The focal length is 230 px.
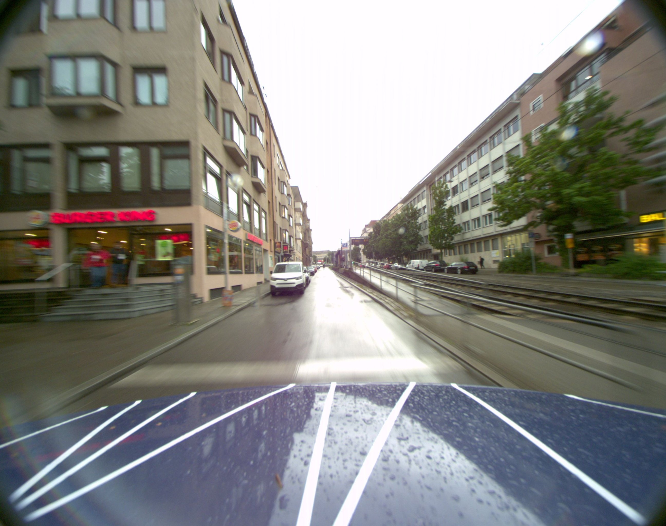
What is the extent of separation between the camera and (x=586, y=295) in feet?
31.8

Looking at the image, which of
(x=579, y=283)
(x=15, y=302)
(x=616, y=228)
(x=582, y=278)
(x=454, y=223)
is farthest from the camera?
(x=454, y=223)

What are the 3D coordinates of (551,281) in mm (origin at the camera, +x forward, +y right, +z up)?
(15839, 14726, -1085)

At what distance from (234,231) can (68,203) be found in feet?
20.8

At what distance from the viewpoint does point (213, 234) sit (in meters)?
12.3

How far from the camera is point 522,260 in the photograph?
805 inches

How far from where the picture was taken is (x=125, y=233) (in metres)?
11.0

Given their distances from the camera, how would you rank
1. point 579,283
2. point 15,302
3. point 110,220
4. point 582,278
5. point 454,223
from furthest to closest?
point 454,223, point 582,278, point 579,283, point 110,220, point 15,302

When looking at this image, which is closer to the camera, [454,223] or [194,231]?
[194,231]

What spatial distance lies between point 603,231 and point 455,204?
20.8 meters

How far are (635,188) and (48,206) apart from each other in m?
32.9

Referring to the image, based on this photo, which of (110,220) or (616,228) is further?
(616,228)

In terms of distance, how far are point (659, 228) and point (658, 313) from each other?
1295 cm

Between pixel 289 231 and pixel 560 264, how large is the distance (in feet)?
96.2

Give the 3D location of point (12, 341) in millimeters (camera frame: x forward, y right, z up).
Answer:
(5487, -7547, -1771)

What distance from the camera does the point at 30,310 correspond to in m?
7.05

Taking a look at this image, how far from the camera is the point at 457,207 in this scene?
37548mm

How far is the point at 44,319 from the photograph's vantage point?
270 inches

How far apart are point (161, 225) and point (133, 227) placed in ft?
3.58

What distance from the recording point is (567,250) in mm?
17163

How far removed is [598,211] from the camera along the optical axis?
13956 millimetres

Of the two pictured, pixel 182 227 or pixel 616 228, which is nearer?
pixel 182 227

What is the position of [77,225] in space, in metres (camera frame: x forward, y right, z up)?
(9.41, -10.34, 1.61)
